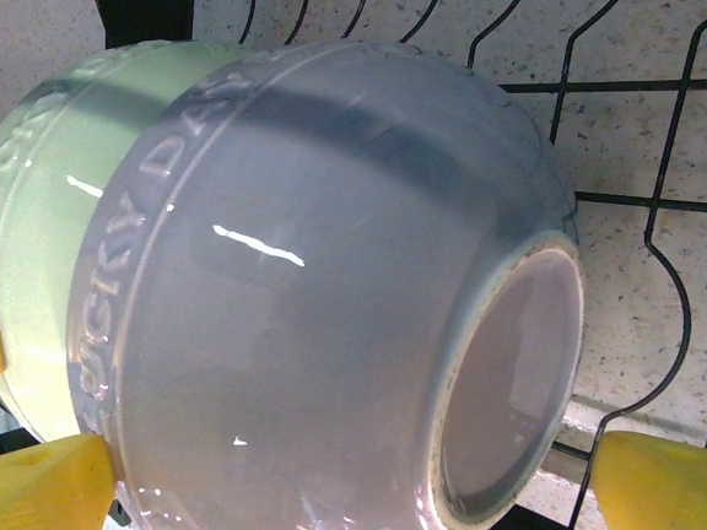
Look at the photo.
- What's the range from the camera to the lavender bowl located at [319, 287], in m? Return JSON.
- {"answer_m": 0.078}
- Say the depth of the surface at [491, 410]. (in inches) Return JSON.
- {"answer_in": 4.1}
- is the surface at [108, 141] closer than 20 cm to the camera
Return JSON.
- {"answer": true}
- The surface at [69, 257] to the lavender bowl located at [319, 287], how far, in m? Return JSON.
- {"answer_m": 0.066}
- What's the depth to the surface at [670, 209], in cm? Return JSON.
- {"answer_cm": 17.2}
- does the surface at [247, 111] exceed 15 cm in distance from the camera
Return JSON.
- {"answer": false}
